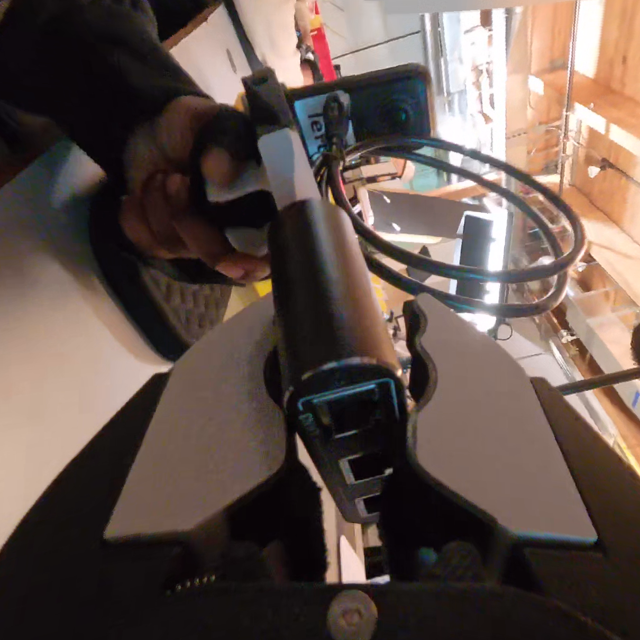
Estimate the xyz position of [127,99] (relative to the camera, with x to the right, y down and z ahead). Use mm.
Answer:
(-101, -118, 237)

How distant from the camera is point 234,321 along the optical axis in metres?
0.112

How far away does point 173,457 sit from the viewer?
7.5 centimetres

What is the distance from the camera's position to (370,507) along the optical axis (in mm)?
112

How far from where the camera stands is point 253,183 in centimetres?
17.7

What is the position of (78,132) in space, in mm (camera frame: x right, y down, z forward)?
(-132, -104, 247)

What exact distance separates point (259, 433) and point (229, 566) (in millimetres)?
24

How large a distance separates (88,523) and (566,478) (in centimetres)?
7.6

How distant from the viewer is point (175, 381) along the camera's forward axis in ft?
0.304

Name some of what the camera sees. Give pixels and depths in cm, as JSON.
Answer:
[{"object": "switch", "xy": [327, 300], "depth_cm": 9.8}]

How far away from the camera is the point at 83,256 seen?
0.770 feet

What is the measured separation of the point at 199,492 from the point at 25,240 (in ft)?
0.604

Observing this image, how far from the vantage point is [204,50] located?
0.567 meters

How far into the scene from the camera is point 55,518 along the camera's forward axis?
67mm

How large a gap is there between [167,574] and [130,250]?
22.3cm
